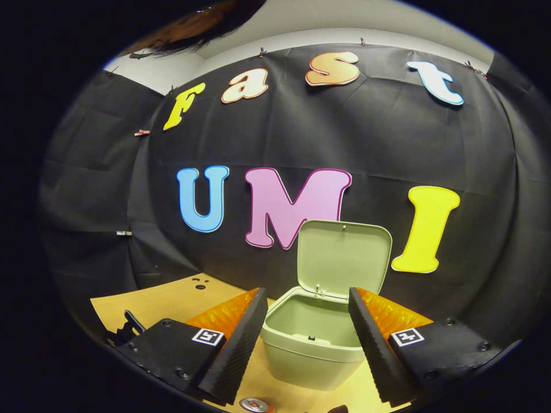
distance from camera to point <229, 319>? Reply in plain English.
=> Point <229, 319> is at a depth of 92mm.
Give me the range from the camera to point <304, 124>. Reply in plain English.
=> The distance between the camera and point <304, 124> comes out to 515mm.
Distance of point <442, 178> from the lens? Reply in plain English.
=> The camera sees point <442, 178> at a depth of 335mm.
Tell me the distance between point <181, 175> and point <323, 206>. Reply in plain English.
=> In the real scene, point <181, 175> and point <323, 206> are separated by 639mm, point to point.
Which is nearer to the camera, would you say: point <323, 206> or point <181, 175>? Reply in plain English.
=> Between point <323, 206> and point <181, 175>, the one closer to the camera is point <323, 206>.
